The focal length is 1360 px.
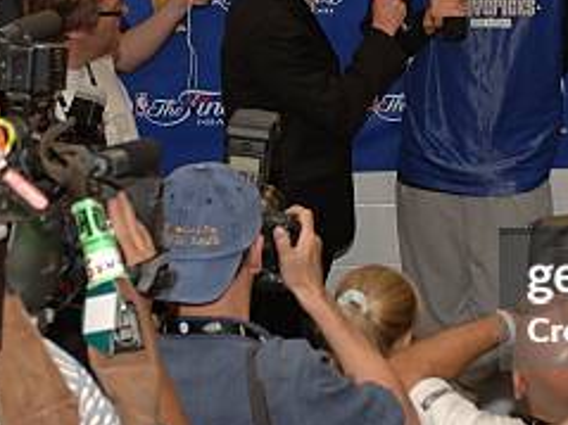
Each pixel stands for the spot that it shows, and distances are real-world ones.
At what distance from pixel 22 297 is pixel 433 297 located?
9.09ft

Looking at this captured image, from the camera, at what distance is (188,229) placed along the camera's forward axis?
2293 mm

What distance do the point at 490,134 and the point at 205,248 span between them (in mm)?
2116

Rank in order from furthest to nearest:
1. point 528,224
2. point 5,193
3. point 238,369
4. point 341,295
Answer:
1. point 528,224
2. point 341,295
3. point 238,369
4. point 5,193

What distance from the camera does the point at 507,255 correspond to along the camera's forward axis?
165 inches

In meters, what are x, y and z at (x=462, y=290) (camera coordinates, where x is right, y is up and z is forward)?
(0.58, -0.25, 4.40)

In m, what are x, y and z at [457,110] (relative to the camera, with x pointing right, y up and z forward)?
(0.54, 0.32, 4.23)

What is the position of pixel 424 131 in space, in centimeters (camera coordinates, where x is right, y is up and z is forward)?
(45, 26, 431)

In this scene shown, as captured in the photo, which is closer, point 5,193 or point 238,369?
point 5,193

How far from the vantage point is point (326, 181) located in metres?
4.00

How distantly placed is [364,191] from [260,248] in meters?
2.41

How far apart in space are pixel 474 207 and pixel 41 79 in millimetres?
2220

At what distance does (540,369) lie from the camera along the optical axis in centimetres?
232

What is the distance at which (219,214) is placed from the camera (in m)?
2.30

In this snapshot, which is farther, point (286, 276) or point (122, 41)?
point (122, 41)

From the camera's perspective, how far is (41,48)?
2.31 metres

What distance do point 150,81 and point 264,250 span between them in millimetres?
2247

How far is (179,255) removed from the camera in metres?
2.27

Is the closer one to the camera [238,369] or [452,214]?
[238,369]

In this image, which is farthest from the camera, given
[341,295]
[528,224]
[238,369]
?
[528,224]

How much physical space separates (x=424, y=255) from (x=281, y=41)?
1.00m

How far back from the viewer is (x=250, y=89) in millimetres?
3879

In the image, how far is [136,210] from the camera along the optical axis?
6.21ft
